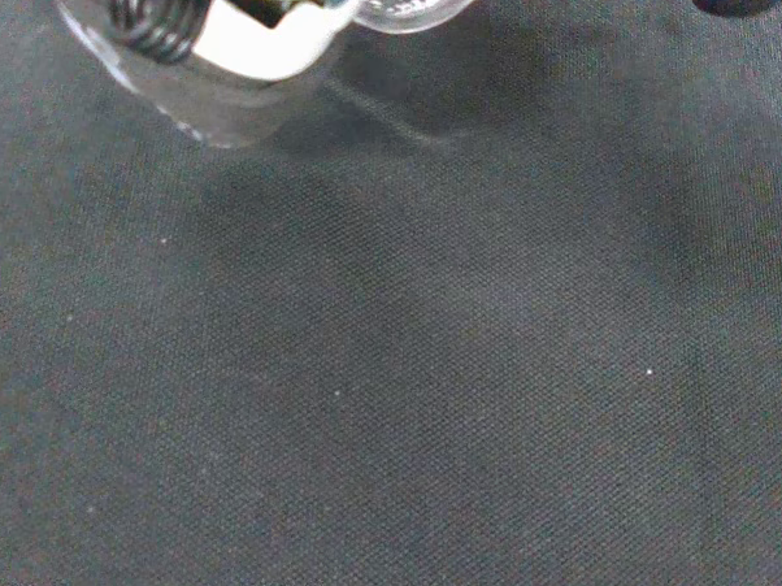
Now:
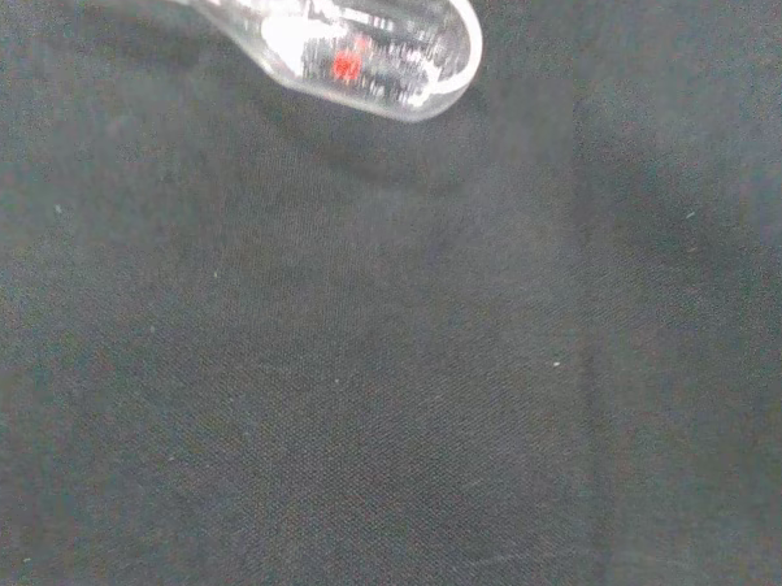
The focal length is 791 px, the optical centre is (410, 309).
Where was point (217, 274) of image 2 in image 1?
[166, 242]
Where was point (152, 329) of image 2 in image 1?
[69, 319]
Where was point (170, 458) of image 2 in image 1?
[89, 509]
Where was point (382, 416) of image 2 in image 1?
[399, 447]
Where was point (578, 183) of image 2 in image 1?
[670, 123]
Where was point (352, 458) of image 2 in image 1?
[356, 509]
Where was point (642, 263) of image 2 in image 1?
[759, 233]
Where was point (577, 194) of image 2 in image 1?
[668, 137]
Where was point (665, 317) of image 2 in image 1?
out of view
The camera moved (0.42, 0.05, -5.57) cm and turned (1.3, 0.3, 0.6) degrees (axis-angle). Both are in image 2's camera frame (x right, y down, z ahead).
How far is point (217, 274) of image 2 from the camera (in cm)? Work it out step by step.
Same point in image 1: (166, 242)
Lens distortion: small
With the camera's turn undone = (166, 242) rotated by (-1.3, -0.3, -0.6) degrees = (161, 263)
Parallax in x = 161 - 217 = -56 px
Pixels from centre = 161 - 410 = -249 px
Depth = (focal length * move right - pixels from centre * move ahead) / parallax = (791 * 0.42 - (-249) * (-5.57)) / (-56) = (332.22 - 1386.93) / (-56) = -1054.71 / (-56) = 18.8 cm
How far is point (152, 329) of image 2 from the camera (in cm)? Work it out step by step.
Same point in image 1: (69, 319)
Lens distortion: small
With the camera's turn undone = (69, 319) rotated by (-1.3, -0.3, -0.6) degrees = (64, 341)
Parallax in x = 64 - 152 = -88 px
Pixels from centre = 64 - 410 = -346 px
Depth = (focal length * move right - pixels from centre * move ahead) / parallax = (791 * 0.42 - (-346) * (-5.57)) / (-88) = (332.22 - 1927.22) / (-88) = -1595 / (-88) = 18.1 cm
